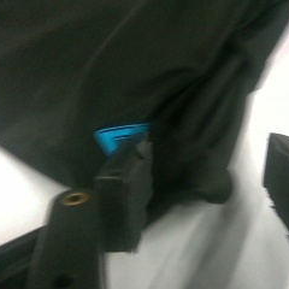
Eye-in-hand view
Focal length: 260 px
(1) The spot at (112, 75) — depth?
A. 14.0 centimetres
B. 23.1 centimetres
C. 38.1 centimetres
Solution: A.
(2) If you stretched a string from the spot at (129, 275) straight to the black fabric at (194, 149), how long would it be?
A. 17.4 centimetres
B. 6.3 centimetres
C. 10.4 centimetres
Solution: B.
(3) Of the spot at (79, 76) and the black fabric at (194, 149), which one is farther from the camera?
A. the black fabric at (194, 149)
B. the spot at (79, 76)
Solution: B.
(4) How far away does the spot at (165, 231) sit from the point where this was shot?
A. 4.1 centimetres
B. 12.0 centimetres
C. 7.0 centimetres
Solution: B.
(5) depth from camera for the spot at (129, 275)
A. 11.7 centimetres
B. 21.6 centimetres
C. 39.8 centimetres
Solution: A.
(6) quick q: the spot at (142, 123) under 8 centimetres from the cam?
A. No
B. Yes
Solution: A.
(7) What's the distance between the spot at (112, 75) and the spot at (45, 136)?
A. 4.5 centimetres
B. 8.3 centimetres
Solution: A.
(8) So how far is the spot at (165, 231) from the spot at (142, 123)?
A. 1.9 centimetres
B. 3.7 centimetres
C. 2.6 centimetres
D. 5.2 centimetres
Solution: D.
